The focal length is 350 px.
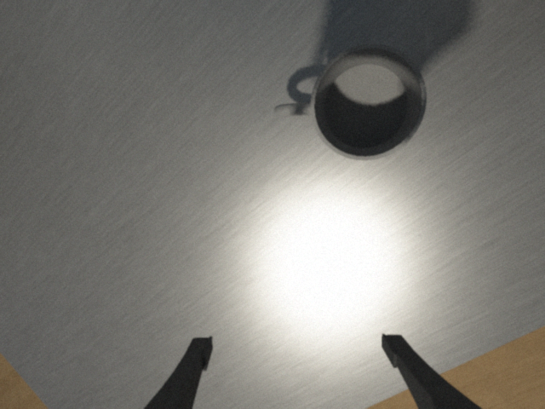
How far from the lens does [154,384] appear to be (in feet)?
1.586

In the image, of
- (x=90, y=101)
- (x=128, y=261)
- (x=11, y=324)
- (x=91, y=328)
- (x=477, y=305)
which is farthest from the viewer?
(x=11, y=324)

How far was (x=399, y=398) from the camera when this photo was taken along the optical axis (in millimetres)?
1335

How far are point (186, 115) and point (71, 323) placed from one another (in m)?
0.348

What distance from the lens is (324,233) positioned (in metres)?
0.373

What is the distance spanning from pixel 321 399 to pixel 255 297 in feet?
0.494

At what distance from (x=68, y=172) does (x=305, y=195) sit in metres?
0.299

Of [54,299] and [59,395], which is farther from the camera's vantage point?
[59,395]

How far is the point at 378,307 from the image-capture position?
378 mm

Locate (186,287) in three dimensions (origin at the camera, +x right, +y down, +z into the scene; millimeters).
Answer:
(-107, 104, 432)

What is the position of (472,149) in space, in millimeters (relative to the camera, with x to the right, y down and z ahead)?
(185, -51, 320)

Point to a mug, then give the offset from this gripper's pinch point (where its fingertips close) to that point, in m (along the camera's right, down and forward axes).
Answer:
[365, 102], offset (0.078, -0.153, 0.184)

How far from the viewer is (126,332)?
0.473 metres

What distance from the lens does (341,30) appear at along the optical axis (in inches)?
12.69

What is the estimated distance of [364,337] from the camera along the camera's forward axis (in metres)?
0.391

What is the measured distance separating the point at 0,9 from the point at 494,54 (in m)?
0.526

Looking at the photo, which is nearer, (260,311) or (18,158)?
(260,311)

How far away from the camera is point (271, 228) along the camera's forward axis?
0.386 metres
